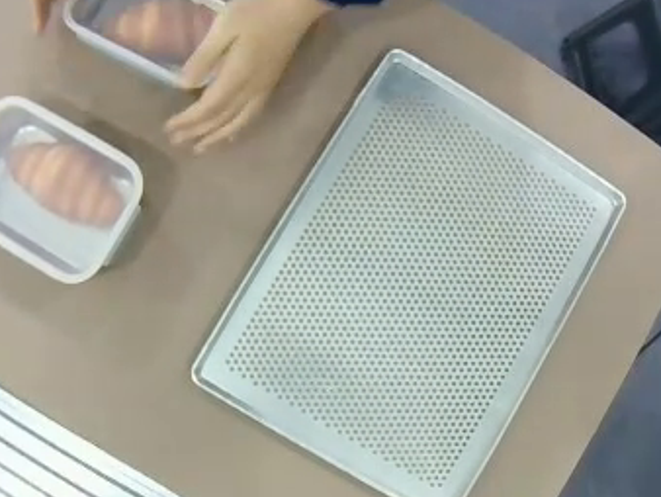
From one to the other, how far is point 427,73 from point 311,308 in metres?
0.277

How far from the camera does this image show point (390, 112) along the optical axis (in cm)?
73.8

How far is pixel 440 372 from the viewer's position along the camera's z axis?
708mm

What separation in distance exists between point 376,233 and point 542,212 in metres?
0.182

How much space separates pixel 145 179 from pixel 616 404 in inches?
53.71

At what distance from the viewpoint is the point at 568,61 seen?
171.0 centimetres

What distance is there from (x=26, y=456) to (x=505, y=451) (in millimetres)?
578

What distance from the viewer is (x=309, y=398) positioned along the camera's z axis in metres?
0.698

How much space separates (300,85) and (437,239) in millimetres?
216

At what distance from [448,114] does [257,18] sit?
242 millimetres

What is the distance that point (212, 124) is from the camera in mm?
657

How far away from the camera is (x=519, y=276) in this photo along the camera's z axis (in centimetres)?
72.5

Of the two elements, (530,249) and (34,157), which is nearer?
(34,157)

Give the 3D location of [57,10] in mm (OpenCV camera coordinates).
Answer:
(-306, -273, 731)

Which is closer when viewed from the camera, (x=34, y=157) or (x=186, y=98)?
(x=34, y=157)

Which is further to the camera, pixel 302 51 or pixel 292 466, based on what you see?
pixel 302 51

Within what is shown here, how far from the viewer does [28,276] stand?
69.7 centimetres

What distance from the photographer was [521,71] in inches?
29.71

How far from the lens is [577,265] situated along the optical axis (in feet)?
2.392

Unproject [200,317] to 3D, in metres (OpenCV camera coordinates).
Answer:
(-0.131, 0.068, 0.703)

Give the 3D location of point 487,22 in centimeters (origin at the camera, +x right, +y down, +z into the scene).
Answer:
(39.8, -59.0, 174.3)
